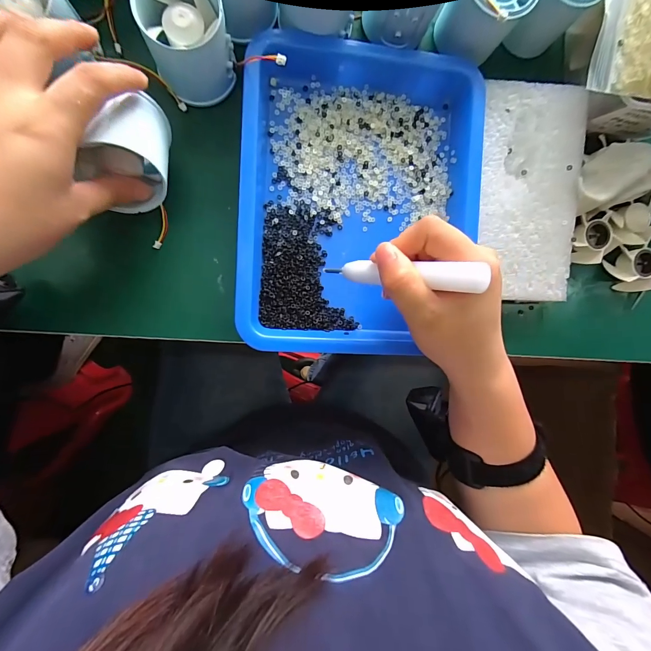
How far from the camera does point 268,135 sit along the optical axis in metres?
0.252

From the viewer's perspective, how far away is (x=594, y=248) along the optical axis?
277 mm

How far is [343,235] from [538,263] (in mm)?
155

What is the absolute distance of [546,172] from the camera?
25.9cm

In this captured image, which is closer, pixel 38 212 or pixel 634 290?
pixel 38 212

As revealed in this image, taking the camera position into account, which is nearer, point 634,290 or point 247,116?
point 247,116

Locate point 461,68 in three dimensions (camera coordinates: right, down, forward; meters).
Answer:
(0.101, -0.191, 0.249)

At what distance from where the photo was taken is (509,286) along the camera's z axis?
266 millimetres

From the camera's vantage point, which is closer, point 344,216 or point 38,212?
point 38,212

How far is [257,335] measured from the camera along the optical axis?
9.27 inches

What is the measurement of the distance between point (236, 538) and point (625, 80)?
362 mm

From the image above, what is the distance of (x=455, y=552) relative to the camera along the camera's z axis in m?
0.181

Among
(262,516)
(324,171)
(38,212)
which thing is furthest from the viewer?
(324,171)

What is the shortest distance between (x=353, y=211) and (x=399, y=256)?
9.2 centimetres

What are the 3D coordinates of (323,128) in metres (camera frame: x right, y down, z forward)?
(-0.002, -0.150, 0.256)

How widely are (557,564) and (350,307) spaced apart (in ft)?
0.760

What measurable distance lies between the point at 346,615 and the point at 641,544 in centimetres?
115.3

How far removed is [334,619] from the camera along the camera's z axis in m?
0.150

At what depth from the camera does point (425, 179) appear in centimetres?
26.8

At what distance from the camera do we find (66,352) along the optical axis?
2.435 ft

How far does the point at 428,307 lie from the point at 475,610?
0.148 m

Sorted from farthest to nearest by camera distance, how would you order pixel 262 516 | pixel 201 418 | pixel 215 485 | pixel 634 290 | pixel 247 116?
pixel 201 418 → pixel 634 290 → pixel 247 116 → pixel 215 485 → pixel 262 516

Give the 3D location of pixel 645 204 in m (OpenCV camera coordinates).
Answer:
(0.269, -0.102, 0.283)
